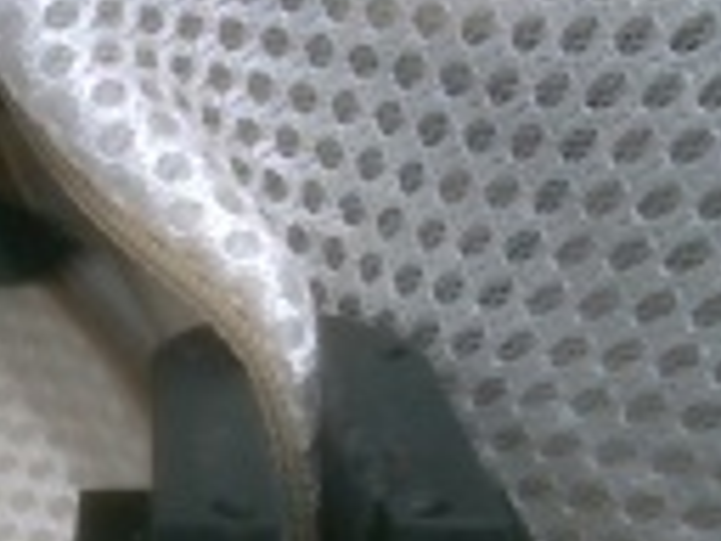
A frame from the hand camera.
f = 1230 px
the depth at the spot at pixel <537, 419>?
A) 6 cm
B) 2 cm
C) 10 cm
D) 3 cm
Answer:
C
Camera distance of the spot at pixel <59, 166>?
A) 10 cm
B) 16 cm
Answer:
A
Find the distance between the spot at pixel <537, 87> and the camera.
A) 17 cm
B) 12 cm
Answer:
B
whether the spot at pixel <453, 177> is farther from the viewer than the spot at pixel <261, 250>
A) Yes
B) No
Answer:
A
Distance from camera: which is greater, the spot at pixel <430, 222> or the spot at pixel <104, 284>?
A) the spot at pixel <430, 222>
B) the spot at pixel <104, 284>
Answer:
B
